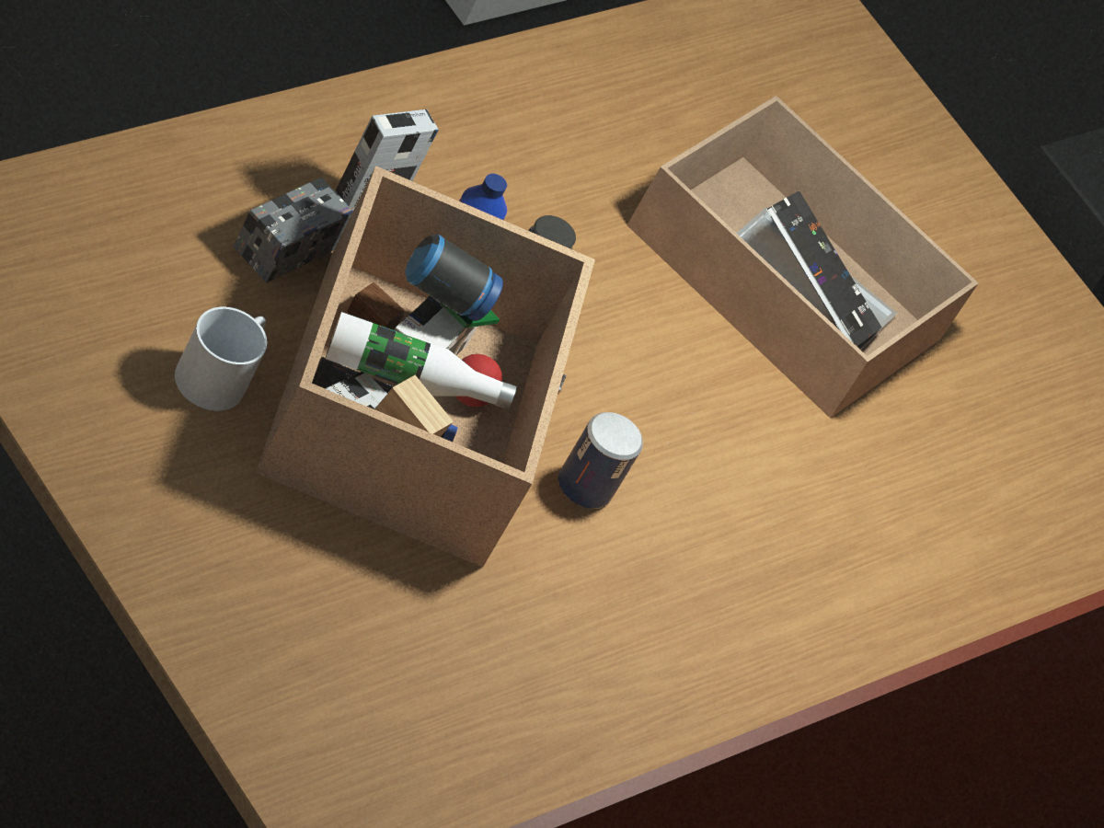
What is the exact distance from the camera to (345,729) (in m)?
4.68

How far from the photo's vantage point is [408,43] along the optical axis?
6432 mm

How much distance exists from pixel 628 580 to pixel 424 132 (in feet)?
2.05

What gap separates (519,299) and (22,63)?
1.29 meters

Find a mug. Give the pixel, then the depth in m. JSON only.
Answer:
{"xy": [221, 358], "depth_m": 4.842}

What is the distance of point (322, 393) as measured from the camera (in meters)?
4.76

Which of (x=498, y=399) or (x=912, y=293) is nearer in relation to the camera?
(x=498, y=399)

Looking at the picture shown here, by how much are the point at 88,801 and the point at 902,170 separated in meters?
1.44

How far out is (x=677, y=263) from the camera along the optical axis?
5.35 meters

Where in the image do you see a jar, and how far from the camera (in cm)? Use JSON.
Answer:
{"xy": [454, 277], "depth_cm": 495.3}

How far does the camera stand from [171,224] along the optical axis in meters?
5.08

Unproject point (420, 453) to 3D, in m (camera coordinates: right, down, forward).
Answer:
(-0.156, 0.046, 4.790)

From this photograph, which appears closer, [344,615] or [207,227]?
[344,615]

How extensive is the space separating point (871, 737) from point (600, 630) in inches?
13.93

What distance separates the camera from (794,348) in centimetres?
527.9

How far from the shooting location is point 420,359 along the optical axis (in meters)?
4.88

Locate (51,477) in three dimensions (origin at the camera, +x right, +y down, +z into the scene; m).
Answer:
(-0.590, 0.074, 4.752)

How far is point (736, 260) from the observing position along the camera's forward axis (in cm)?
527.9
